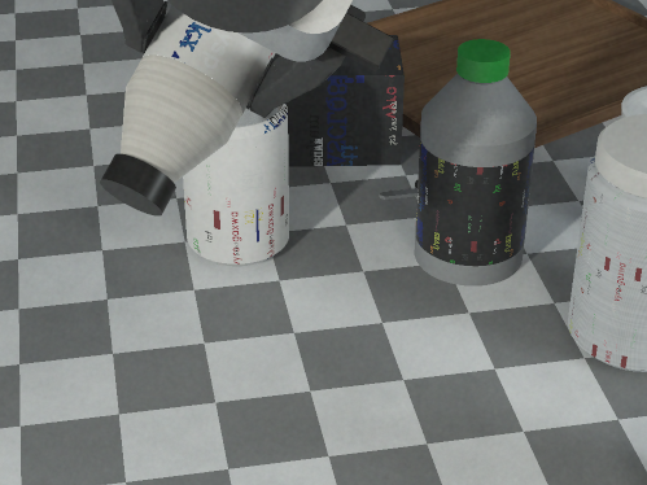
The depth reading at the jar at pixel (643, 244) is 72 centimeters.
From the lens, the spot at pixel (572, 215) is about 91 centimeters away.
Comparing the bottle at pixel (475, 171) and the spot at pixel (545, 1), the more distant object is the spot at pixel (545, 1).
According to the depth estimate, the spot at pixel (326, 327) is 81 centimeters from the camera.
